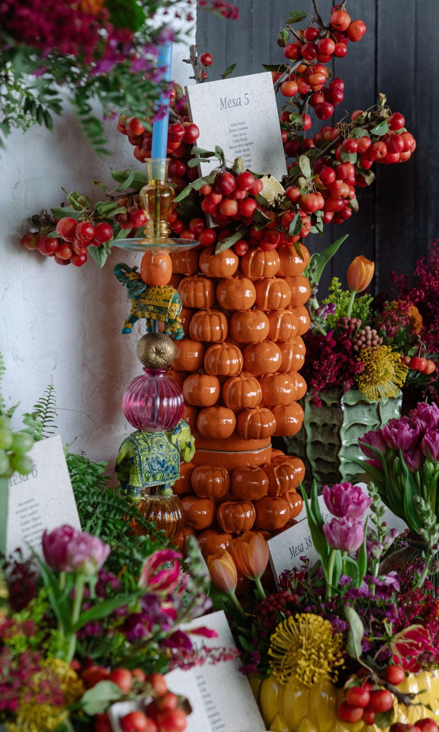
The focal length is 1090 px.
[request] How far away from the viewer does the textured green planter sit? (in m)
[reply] From where the picture was taken, the textured green planter is about 1.9 m away.
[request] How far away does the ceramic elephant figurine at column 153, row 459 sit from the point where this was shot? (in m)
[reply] Along the camera's viewing axis, the ceramic elephant figurine at column 153, row 459 is 1.5 m out.
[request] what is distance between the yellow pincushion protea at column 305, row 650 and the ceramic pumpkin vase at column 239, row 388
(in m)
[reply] From the yellow pincushion protea at column 305, row 650 to the ceramic pumpkin vase at column 239, row 388 it is 0.4 m.
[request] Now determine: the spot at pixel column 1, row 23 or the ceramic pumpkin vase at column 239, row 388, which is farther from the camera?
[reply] Of the spot at pixel column 1, row 23 and the ceramic pumpkin vase at column 239, row 388, the more distant from the viewpoint is the ceramic pumpkin vase at column 239, row 388.
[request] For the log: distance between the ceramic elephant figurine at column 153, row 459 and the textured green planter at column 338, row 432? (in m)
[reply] In the real scene, the ceramic elephant figurine at column 153, row 459 and the textured green planter at column 338, row 432 are separated by 0.5 m, point to point.
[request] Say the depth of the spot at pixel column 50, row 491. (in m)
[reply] The camera is separated from the spot at pixel column 50, row 491 by 1.3 m.
